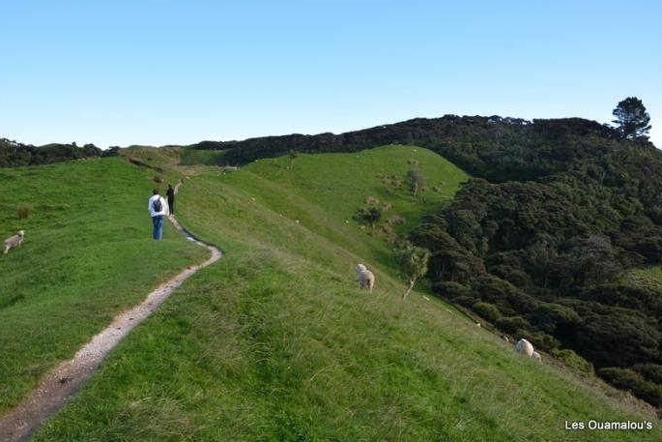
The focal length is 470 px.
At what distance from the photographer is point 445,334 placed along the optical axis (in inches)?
709

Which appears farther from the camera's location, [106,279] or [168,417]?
[106,279]

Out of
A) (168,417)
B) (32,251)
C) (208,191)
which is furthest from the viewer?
(208,191)

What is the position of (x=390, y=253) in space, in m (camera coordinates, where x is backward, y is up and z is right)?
(-63.69, -4.49, 8.17)

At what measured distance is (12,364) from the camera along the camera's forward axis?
934 centimetres

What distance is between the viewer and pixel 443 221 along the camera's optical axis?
73980mm

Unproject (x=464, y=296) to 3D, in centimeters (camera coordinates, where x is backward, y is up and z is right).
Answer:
(-5316, -858, 1518)

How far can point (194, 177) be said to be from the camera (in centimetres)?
5451

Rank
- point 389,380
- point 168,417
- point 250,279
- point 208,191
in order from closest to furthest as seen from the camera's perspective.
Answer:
point 168,417, point 389,380, point 250,279, point 208,191

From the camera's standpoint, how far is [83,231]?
2638 centimetres

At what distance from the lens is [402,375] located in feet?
40.9

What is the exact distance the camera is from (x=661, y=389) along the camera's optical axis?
34.3 m

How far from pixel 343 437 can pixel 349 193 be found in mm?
71300

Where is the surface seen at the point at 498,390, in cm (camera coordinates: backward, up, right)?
(-1410, -510, 505)

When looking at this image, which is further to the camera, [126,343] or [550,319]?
[550,319]

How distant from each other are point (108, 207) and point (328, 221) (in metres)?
35.1

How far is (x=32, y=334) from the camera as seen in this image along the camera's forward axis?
1073 cm

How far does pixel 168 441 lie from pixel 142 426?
496 mm

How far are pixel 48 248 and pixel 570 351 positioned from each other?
4095 cm

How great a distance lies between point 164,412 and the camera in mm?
8041

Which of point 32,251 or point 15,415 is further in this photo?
point 32,251

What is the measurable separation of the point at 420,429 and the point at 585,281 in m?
62.2

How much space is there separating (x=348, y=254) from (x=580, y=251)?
38.1 metres
